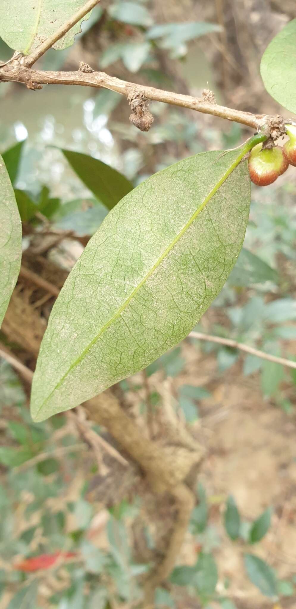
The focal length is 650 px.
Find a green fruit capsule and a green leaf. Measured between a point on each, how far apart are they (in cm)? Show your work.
Green fruit capsule: pixel (266, 164), depth ≈ 15.1 cm
Green leaf: pixel (142, 279), depth ≈ 15.3 cm
Difference across the image ≈ 4.0 cm
Depth difference = 15.3 − 15.1 = 0.2 cm
Total distance = √(difference across the image² + depth difference²) = √(4.0² + 0.2²) = 4.0 cm
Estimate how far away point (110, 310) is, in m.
0.152
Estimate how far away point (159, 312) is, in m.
0.153
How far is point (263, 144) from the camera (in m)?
0.151
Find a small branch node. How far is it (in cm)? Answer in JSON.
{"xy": [140, 111], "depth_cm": 15.4}
